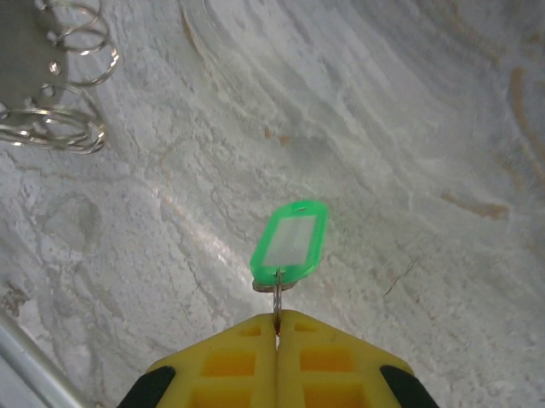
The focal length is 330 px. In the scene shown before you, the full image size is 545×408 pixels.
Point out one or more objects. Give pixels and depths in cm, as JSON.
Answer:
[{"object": "green key", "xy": [289, 242], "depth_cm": 11.2}]

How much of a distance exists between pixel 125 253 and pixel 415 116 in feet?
0.470

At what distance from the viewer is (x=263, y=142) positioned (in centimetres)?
14.1

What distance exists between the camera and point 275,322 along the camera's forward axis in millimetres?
84

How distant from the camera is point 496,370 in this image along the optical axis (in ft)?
0.413

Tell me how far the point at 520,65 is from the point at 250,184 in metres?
0.109

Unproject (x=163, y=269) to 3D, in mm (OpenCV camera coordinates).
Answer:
(-52, 31, 157)

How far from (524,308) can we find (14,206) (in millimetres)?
241

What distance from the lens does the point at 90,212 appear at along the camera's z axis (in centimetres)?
16.4

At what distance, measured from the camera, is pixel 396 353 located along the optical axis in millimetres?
134

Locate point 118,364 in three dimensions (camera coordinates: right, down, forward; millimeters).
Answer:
(-79, 81, 168)

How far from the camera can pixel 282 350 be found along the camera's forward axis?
0.069 metres

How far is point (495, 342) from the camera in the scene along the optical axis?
4.93 inches

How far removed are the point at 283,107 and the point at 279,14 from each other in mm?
38

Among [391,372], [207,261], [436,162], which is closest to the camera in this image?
[391,372]

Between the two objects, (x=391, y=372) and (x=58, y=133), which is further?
(x=58, y=133)

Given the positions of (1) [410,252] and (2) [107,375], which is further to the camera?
(2) [107,375]

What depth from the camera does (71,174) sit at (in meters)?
0.165
